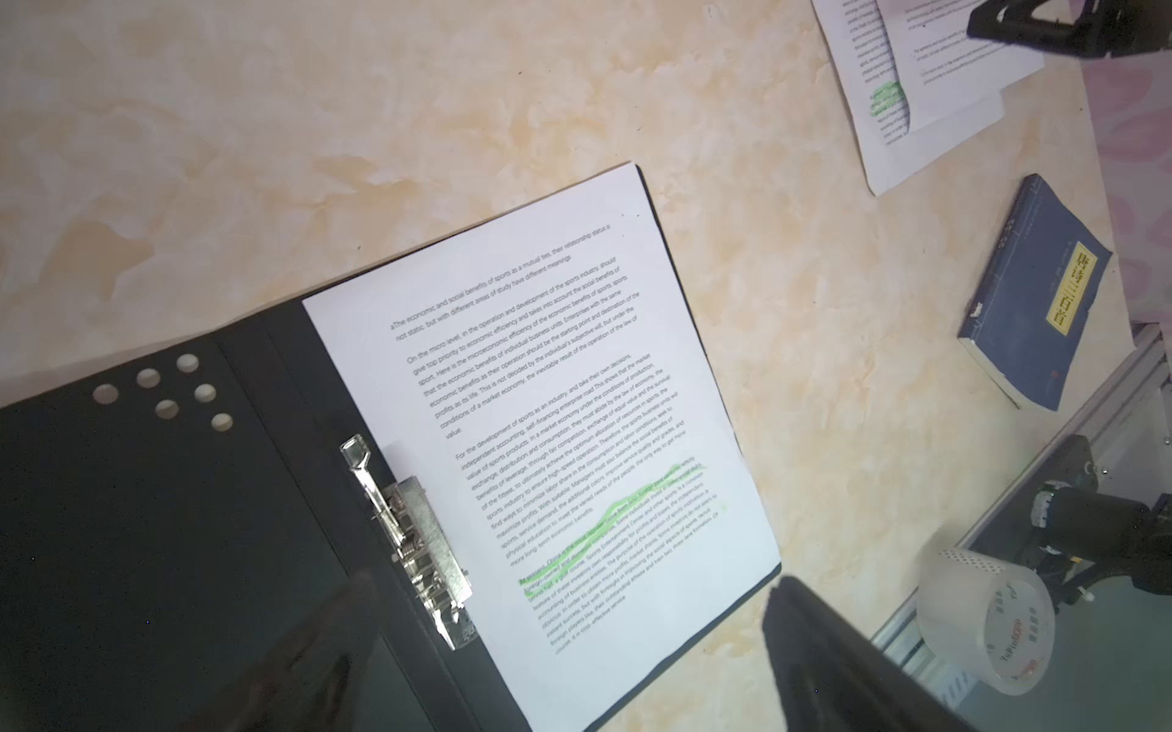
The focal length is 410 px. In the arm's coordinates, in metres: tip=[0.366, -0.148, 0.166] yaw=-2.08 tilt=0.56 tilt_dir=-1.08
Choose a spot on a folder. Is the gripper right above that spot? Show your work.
Folder: at (159, 507)
Where the gripper would land: (481, 458)
Error right in the image ≈ -0.148 m
Error up in the image ≈ -0.012 m
Image right, in the arm's axes = (cos(yaw), sin(yaw)) = (cos(-2.08), sin(-2.08)) = (-0.487, -0.873)
Image up, in the arm's axes = (-sin(yaw), cos(yaw)) = (0.873, -0.487)
Move = error right * image right + error up * image up = -0.148 * (-0.487, -0.873) + (-0.012) * (0.873, -0.487) = (0.062, 0.135) m
Target = tip + move = (0.366, -0.148) + (0.062, 0.135) = (0.428, -0.013) m
Distance to move = sqrt(0.062^2 + 0.135^2) = 0.149 m
Lined up (within 0.02 m)? 0.149 >= 0.02, so no
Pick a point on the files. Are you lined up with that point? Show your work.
Files: at (557, 412)
Where the gripper would land: (481, 458)
Error right in the image ≈ 0.047 m
Error up in the image ≈ 0.023 m
Image right, in the arm's axes = (cos(yaw), sin(yaw)) = (cos(-2.08), sin(-2.08)) = (-0.487, -0.873)
Image up, in the arm's axes = (-sin(yaw), cos(yaw)) = (0.873, -0.487)
Move = error right * image right + error up * image up = 0.047 * (-0.487, -0.873) + 0.023 * (0.873, -0.487) = (-0.003, -0.052) m
Target = tip + move = (0.366, -0.148) + (-0.003, -0.052) = (0.363, -0.200) m
Distance to move = sqrt((-0.003)^2 + (-0.052)^2) = 0.052 m
Lined up (within 0.02 m)? 0.052 >= 0.02, so no
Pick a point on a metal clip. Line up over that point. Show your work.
Metal clip: at (412, 538)
Where the gripper would land: (481, 458)
Error right in the image ≈ -0.038 m
Error up in the image ≈ -0.039 m
Image right, in the arm's axes = (cos(yaw), sin(yaw)) = (cos(-2.08), sin(-2.08)) = (-0.487, -0.873)
Image up, in the arm's axes = (-sin(yaw), cos(yaw)) = (0.873, -0.487)
Move = error right * image right + error up * image up = -0.038 * (-0.487, -0.873) + (-0.039) * (0.873, -0.487) = (-0.016, 0.052) m
Target = tip + move = (0.366, -0.148) + (-0.016, 0.052) = (0.350, -0.096) m
Distance to move = sqrt((-0.016)^2 + 0.052^2) = 0.054 m
Lined up already (within 0.02 m)? 0.054 >= 0.02, so no
